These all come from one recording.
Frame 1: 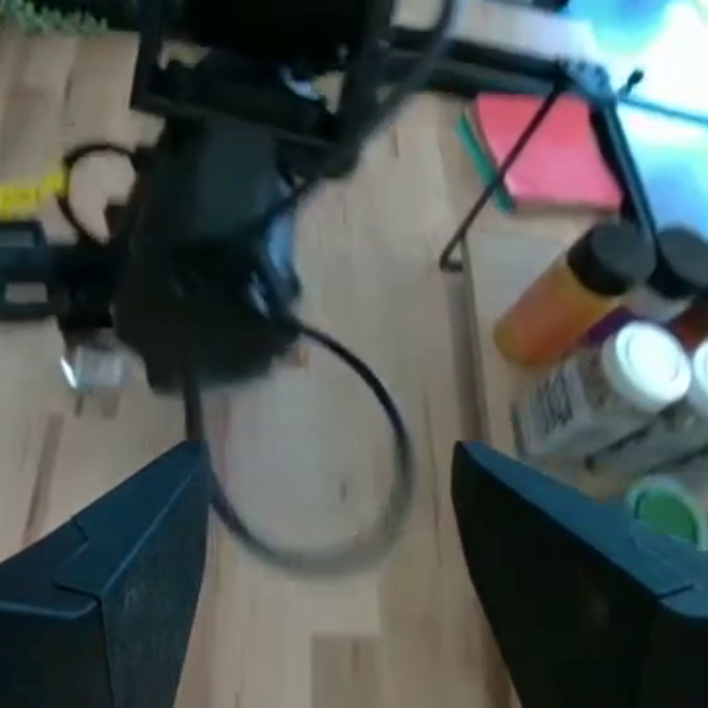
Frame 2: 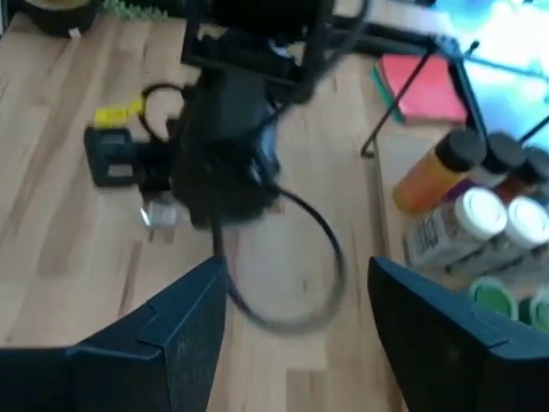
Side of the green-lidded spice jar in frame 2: right.
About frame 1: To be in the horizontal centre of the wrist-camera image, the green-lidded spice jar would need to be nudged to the left.
